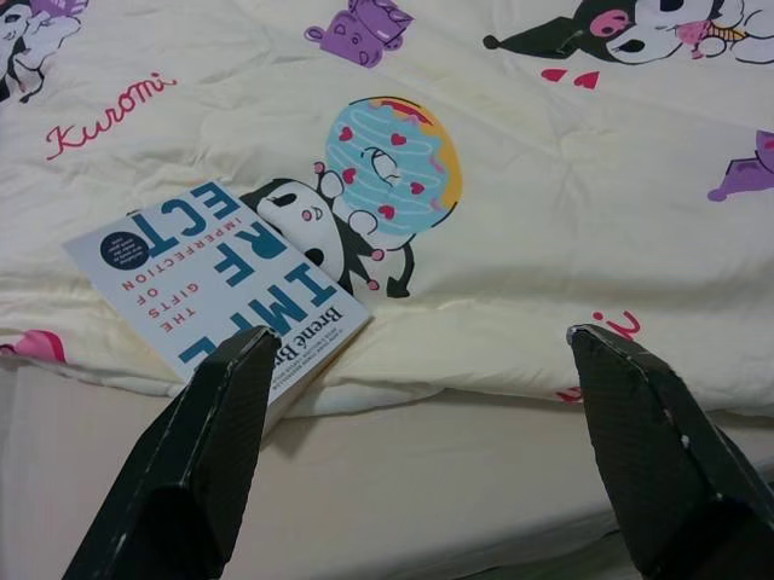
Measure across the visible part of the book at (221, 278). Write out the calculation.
True size: about 13.7 cm
Edge pixels: (153, 347), (272, 229)
Size in pixels = sqrt((272 - 153)^2 + (347 - 229)^2) = 168 px
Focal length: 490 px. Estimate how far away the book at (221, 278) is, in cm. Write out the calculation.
Distance = focal length * true size / size in pixels = 490 * 13.7 / 168 = 40.0 cm
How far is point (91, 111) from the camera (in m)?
0.471
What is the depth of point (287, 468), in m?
0.375
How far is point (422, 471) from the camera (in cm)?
36.9
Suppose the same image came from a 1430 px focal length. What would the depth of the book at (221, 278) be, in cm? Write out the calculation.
Distance = focal length * true size / size in pixels = 1430 * 13.7 / 168 = 116.6 cm
